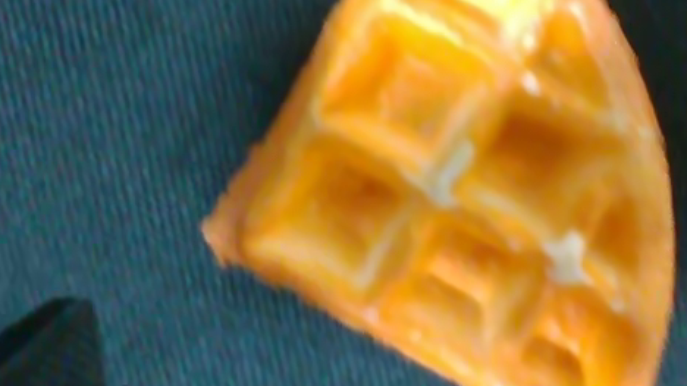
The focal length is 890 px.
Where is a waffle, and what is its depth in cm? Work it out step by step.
Location: (455, 181)
Endpoints: (317, 41), (673, 247)
Apparent size = √((673 - 317)² + (247 - 41)²) = 411 px
Physical size ≈ 6.9 cm
Depth = focal length × physical size / apparent size = 890 × 6.9 / 411 = 14.9 cm
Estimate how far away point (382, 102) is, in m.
0.152
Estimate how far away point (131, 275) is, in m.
0.178
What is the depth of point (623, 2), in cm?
17.5
